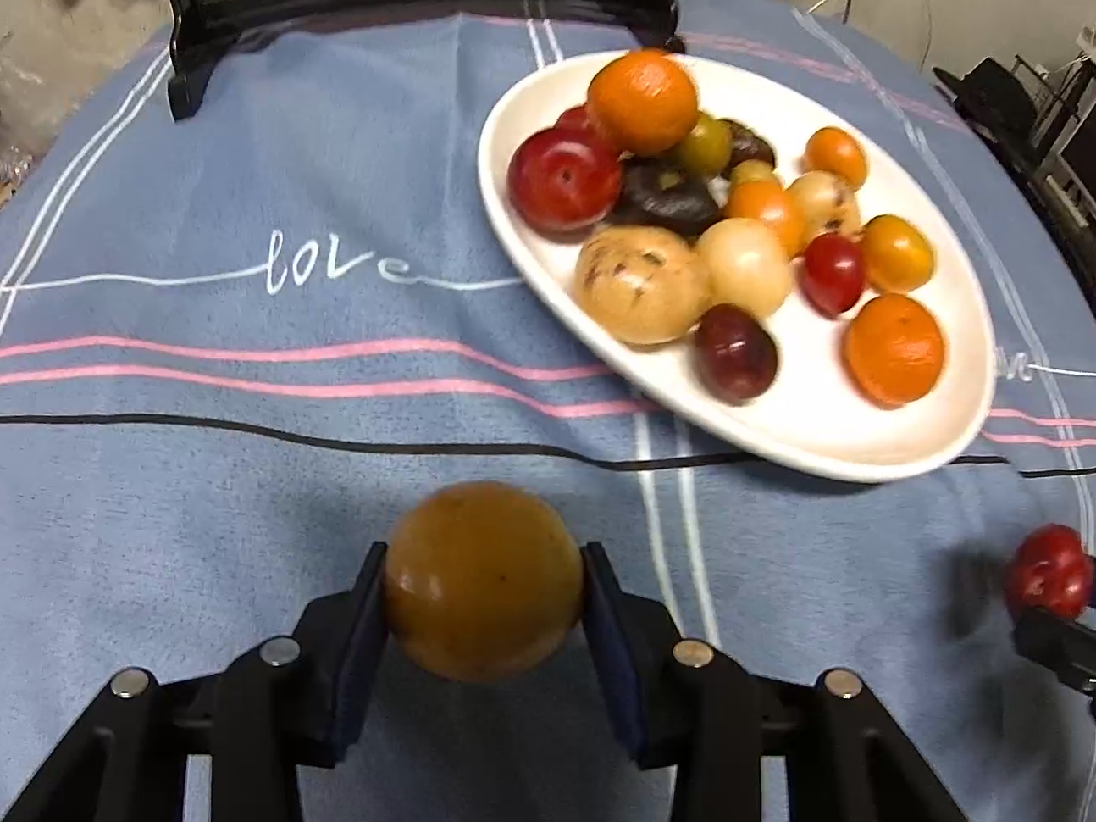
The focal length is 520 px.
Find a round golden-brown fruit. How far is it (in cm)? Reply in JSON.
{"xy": [482, 562], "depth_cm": 10.0}
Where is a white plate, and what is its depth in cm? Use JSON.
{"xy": [811, 424], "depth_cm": 16.2}
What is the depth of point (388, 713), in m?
0.126
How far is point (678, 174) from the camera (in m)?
0.185
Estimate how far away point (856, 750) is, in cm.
4.8
